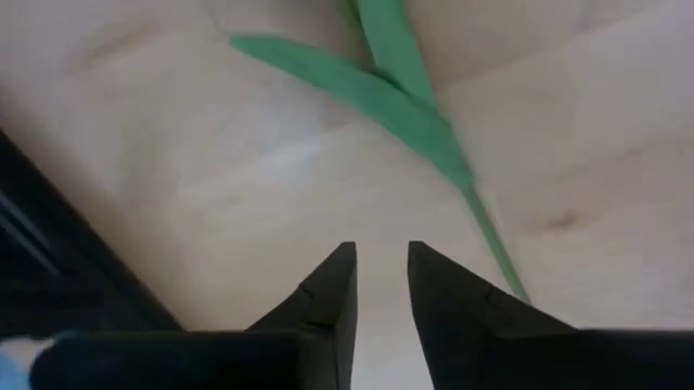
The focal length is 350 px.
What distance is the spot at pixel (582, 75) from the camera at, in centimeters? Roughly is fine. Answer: Its depth is about 12 centimeters.
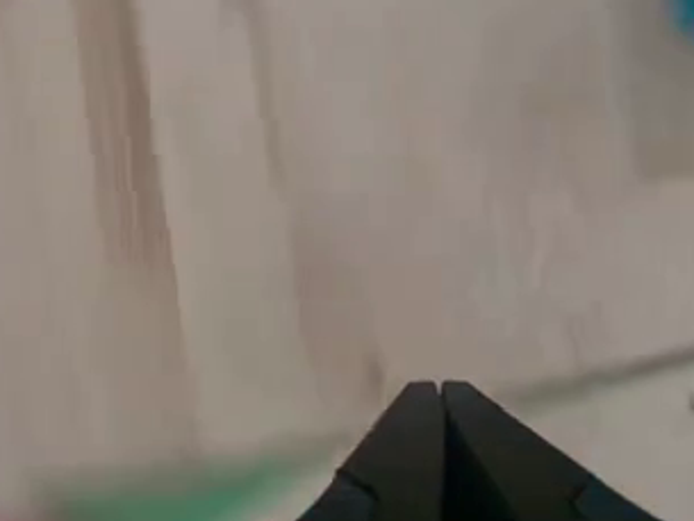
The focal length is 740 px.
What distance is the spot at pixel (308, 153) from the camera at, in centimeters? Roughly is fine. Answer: Its depth is about 30 centimeters.
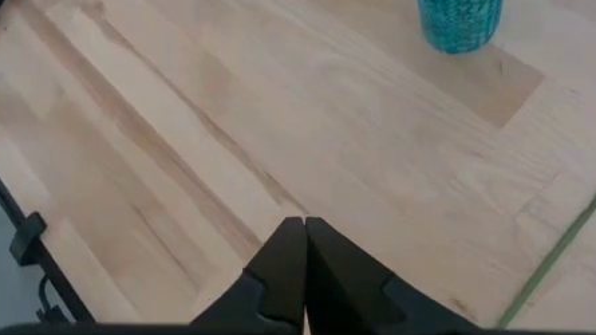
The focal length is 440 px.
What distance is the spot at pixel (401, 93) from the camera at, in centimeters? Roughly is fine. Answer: Its depth is about 35 centimeters.
